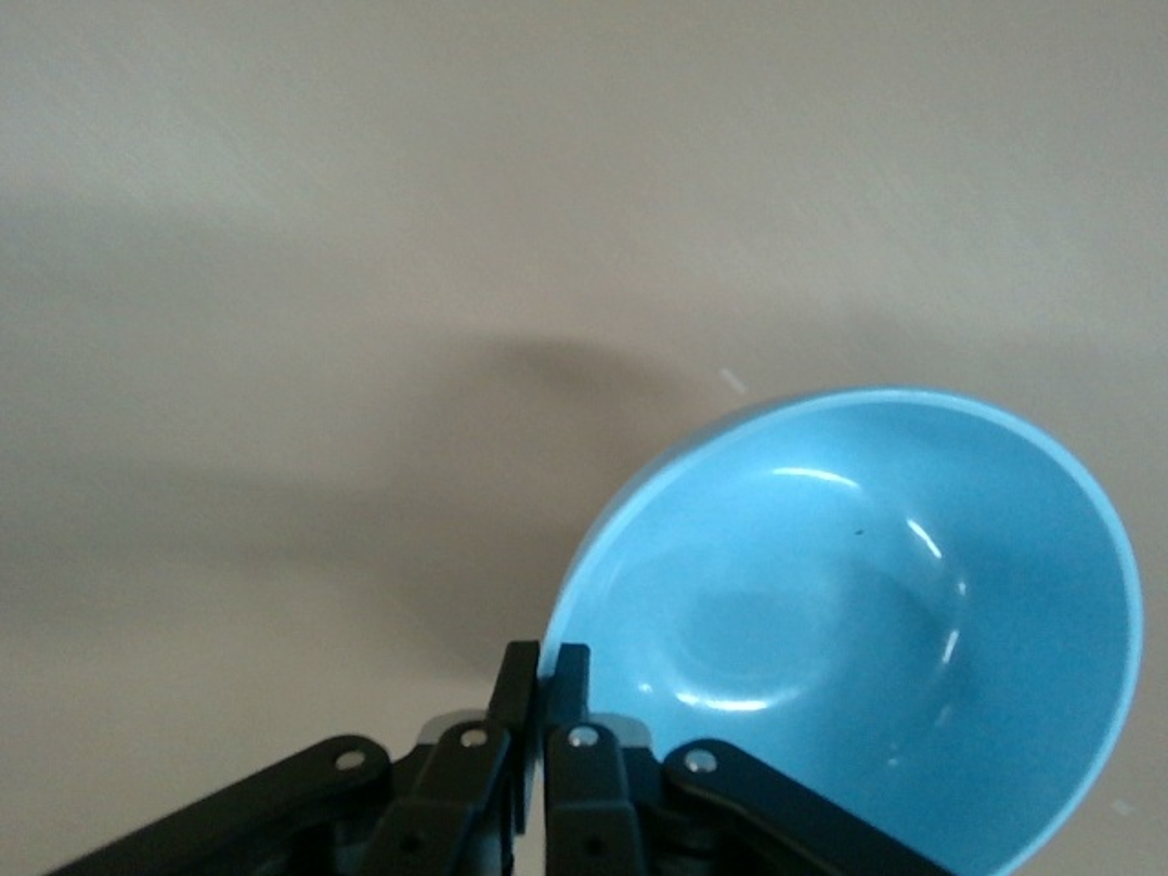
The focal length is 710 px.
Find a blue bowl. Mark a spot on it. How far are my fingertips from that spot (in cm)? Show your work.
Where the fingertips would meet: at (545, 713), depth ≈ 16.4 cm
Blue bowl: at (873, 588), depth ≈ 18.7 cm
Forward = object depth − fingertip depth = 18.7 − 16.4 = 2.3 cm
Right of the fingertips ≈ 8.6 cm
Down from the fingertips ≈ -2.4 cm
Distance = √(forward² + right² + down²) = √(2.3² + 8.6² + (-2.4)²) = 9.2 cm
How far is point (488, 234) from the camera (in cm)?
23.4
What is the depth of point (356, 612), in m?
0.263
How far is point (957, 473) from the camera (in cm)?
16.7
